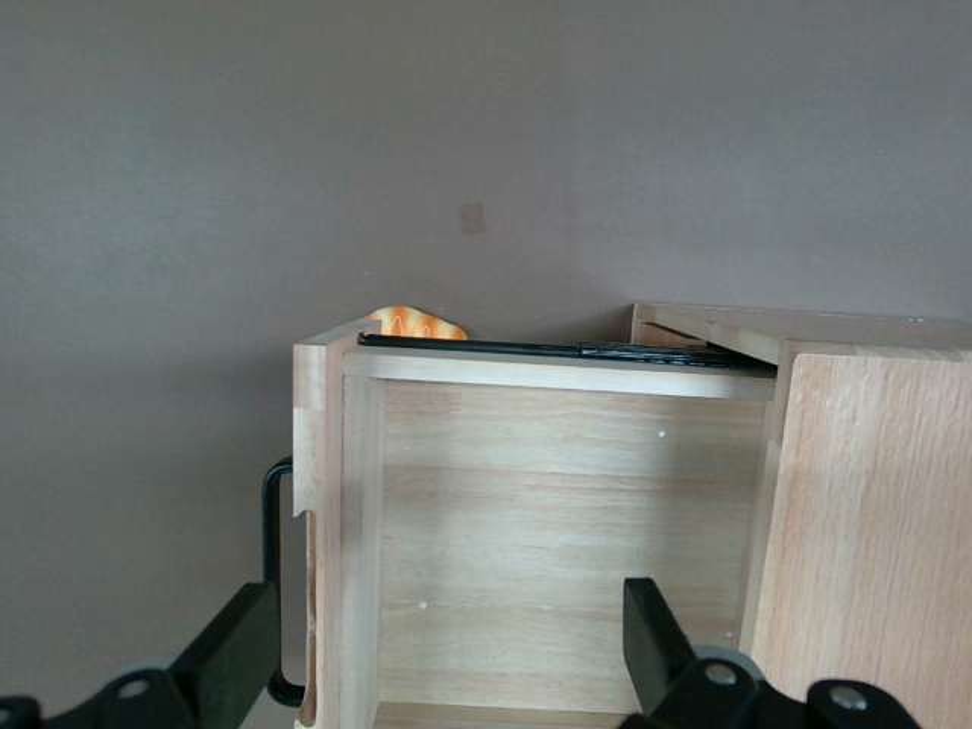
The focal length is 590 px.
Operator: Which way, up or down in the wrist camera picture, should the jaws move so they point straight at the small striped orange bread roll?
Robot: up
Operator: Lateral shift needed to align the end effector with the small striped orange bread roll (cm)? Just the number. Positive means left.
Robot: 7.3
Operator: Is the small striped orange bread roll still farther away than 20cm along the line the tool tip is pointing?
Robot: Yes.
